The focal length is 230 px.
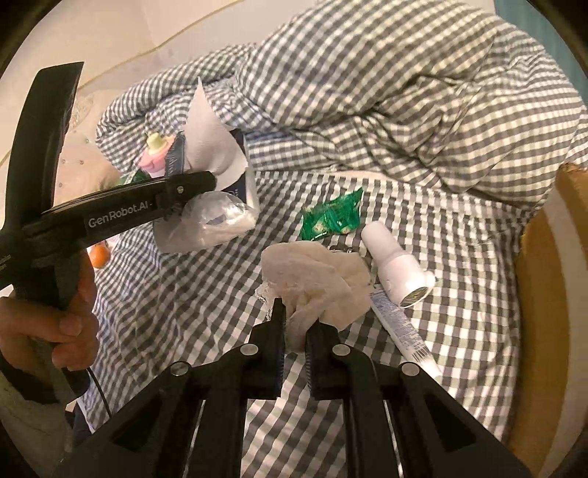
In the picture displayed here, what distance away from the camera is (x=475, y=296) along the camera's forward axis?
6.87 inches

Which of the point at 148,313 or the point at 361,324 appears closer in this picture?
the point at 361,324

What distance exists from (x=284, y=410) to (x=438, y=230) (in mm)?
262

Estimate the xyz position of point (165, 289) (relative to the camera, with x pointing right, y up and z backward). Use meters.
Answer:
(-0.178, -0.059, -0.275)

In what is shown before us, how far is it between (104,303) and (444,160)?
0.58 metres

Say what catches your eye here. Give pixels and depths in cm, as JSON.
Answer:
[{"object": "cream cloth", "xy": [316, 279], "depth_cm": 11.9}]

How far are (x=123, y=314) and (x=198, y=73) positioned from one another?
50.0 cm

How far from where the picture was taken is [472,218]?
233 millimetres

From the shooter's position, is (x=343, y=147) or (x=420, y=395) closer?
(x=420, y=395)

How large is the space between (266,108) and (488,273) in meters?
0.37

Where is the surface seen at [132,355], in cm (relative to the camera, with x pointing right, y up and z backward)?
(-20.7, -13.9, -21.2)

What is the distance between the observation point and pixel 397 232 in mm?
254

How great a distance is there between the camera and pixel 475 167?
0.21m

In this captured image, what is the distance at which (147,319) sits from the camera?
9.84 inches

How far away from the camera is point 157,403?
0.05m

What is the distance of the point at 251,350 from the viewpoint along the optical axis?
0.255 feet

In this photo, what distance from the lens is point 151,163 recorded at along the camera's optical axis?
1.032ft

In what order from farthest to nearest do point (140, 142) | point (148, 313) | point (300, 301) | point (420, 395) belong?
point (140, 142), point (148, 313), point (300, 301), point (420, 395)
